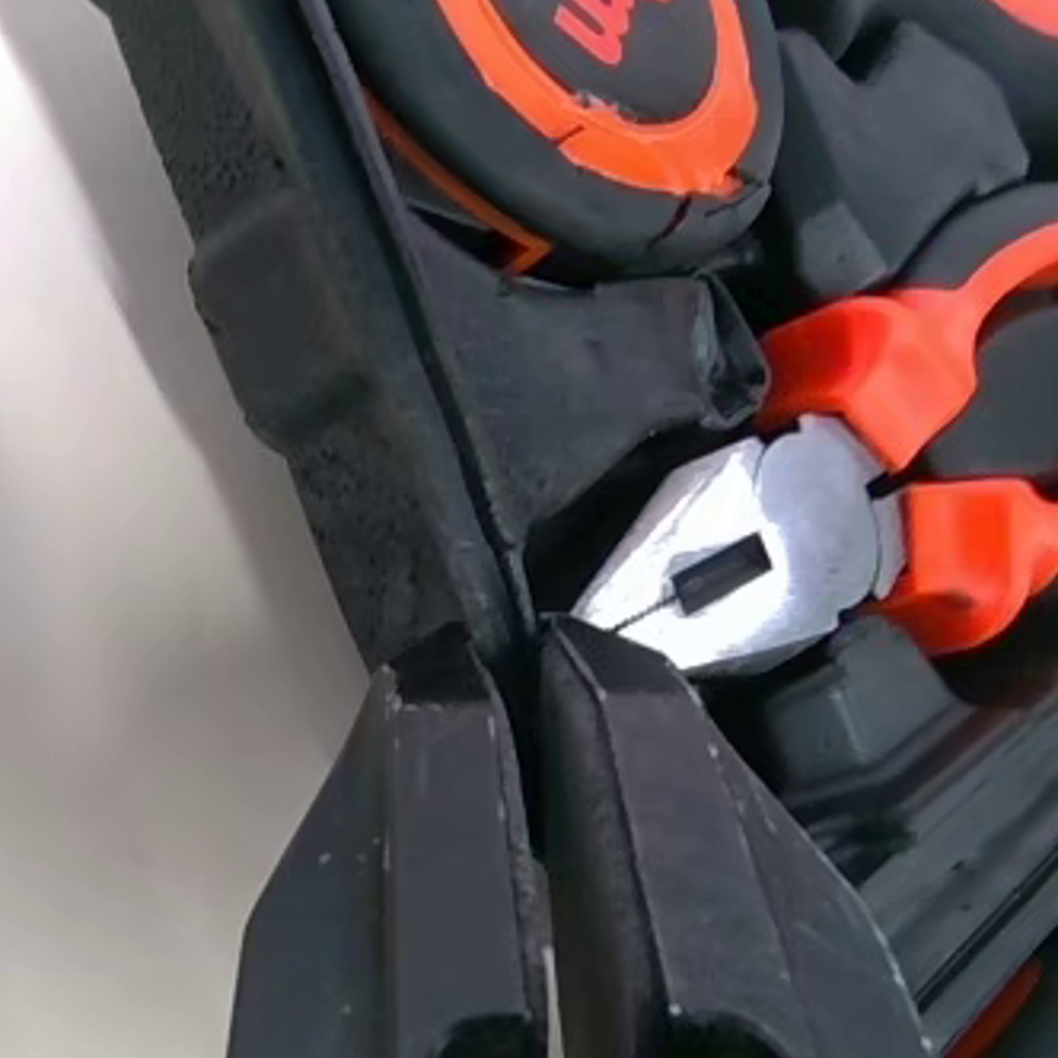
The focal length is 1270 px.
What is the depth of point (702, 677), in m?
0.120
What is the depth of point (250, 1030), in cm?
6.2
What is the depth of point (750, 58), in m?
0.129
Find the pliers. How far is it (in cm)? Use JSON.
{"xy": [772, 533], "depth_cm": 12.2}
